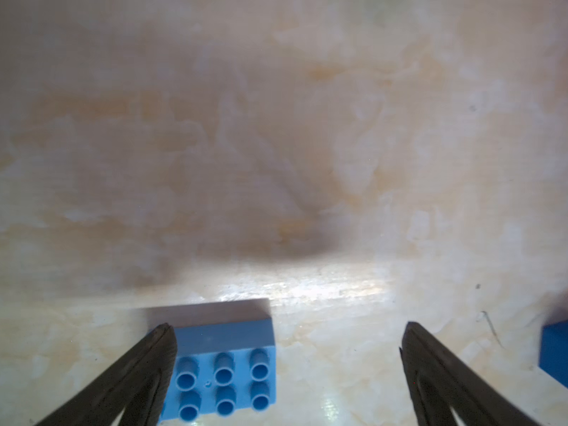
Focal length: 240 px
**Could you tell me how far apart the brick seen at x=226, y=369 and the surface at x=100, y=245 really are? Give it in mm.**
79 mm

**Calculate the distance from the surface at x=131, y=46 to the surface at x=83, y=215. Give it in mm.**
71 mm

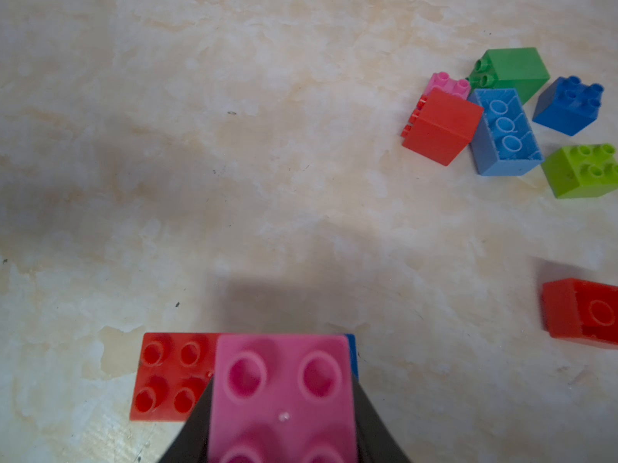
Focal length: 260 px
**Could you tell me how far apart the surface at x=462, y=81 and the pink brick seen at x=281, y=397 really are? Give it in mm.**
257 mm

**Calculate the distance from the surface at x=264, y=31 to the surface at x=556, y=217. Give it in mm.**
300 mm

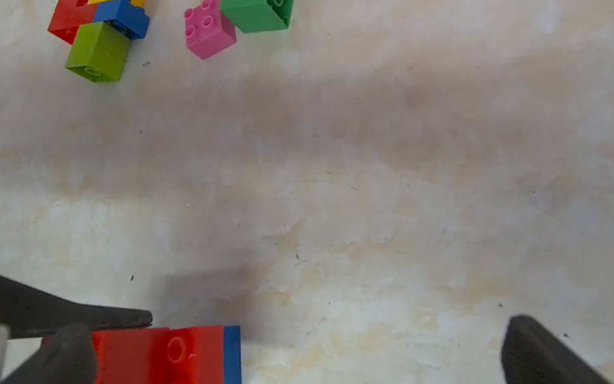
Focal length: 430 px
**Could you tell me how far apart the surface at x=111, y=181 and the pink brick seen at x=211, y=31 really are? Give it in mm.**
135 mm

**Calculate the distance from the surface at x=320, y=303 to the blue brick seen at x=230, y=360. Give it in mm.**
52 mm

